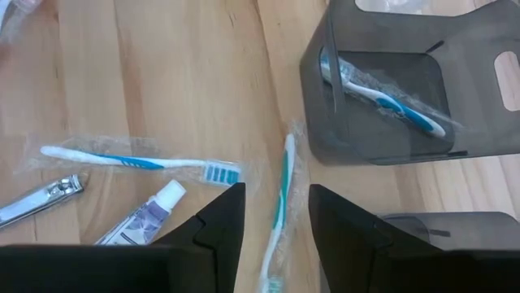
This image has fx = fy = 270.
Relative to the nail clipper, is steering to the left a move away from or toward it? toward
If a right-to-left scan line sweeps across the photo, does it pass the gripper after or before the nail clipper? before
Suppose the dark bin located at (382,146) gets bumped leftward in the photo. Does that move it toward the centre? yes
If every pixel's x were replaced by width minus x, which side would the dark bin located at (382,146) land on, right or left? left
